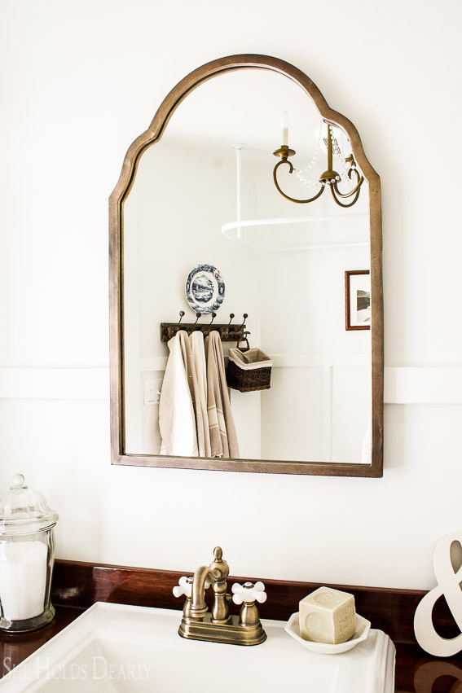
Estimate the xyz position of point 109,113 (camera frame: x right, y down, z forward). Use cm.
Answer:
(-29, -55, 138)

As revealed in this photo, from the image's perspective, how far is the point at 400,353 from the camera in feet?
3.98

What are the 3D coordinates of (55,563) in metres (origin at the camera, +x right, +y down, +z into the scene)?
(-0.42, 0.52, 1.40)

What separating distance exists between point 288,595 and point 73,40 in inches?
53.8

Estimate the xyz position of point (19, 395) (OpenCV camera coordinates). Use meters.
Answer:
(-0.52, 0.12, 1.44)

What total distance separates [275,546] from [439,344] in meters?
0.56

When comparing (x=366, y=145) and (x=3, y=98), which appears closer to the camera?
(x=366, y=145)

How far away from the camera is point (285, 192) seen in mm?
1232

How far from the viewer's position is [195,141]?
50.7 inches

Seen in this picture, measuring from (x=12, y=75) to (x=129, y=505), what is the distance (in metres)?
1.09

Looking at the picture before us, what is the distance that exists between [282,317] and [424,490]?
1.51ft

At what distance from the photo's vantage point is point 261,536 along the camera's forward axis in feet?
4.20

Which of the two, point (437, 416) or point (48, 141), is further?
point (48, 141)

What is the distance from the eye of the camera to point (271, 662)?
1.08 m

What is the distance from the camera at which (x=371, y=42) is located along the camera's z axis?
1.22m

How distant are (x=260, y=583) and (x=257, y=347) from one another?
0.48m

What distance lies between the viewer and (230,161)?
1.26 m

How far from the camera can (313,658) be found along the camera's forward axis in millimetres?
1063

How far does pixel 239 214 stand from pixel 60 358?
560 mm

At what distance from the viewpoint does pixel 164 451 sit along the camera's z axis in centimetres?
132
